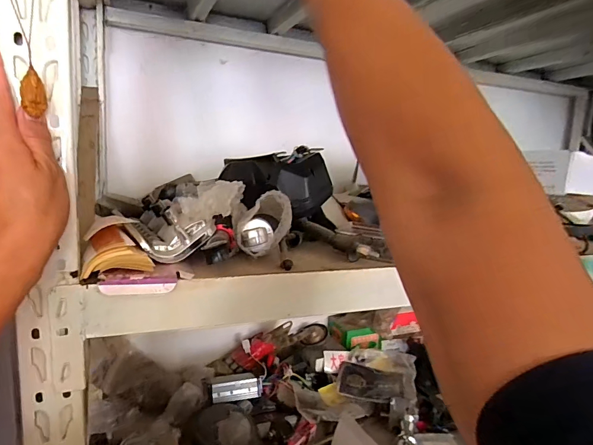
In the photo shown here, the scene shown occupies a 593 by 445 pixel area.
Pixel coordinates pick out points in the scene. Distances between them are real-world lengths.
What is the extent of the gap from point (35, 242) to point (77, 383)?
15.2 cm

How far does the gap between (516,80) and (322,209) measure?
40.03 inches

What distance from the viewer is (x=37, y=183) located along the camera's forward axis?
25.9 cm

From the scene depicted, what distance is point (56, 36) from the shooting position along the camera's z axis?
0.28 m

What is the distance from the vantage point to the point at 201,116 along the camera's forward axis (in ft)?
2.80

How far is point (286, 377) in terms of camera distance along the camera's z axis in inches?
32.96

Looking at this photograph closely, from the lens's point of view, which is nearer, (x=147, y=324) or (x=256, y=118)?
(x=147, y=324)

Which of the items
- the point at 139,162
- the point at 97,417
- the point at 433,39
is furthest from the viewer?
the point at 139,162

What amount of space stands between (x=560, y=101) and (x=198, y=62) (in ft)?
3.73

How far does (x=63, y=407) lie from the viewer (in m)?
0.33

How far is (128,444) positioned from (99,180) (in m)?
0.49

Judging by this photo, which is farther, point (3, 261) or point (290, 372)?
point (290, 372)

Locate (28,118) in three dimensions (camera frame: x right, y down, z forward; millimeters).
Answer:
(-205, -79, 271)

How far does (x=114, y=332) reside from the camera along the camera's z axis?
33.5 cm

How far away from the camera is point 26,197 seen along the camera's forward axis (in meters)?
0.25

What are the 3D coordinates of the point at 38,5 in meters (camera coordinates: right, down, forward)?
(-0.198, -0.166, 0.272)

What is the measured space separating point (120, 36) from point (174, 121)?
0.19 meters

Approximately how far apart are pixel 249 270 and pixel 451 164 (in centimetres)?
24.6

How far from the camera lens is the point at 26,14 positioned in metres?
0.27

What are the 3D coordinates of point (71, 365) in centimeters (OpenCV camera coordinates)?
(-20.4, 12.9, 32.4)

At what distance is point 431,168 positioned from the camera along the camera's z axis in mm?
220

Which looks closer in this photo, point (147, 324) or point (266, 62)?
point (147, 324)

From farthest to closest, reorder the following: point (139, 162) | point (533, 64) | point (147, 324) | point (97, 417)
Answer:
point (533, 64) > point (139, 162) > point (97, 417) > point (147, 324)
